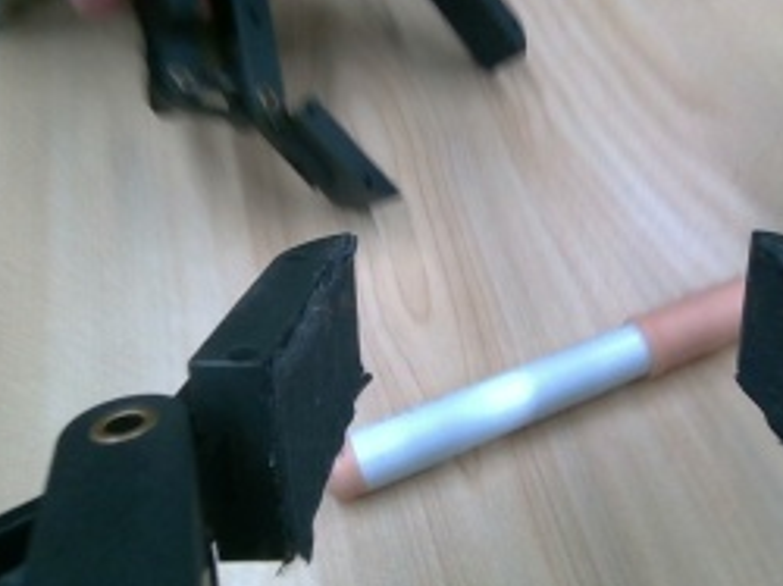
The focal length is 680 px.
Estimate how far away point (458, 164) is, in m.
0.239
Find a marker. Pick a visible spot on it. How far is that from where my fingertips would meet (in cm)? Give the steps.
Where the fingertips would meet: pixel (547, 272), depth: about 11.2 cm
Marker: pixel (681, 333), depth: about 19.3 cm
Forward = object depth - fingertip depth = 19.3 - 11.2 = 8.1 cm
Right of the fingertips: about 4.4 cm
Down from the fingertips: about 2.2 cm
Distance = sqrt(forward^2 + right^2 + down^2) = sqrt(8.1^2 + 4.4^2 + 2.2^2) = 9.5 cm
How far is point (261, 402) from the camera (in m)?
0.066
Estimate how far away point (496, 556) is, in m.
0.165
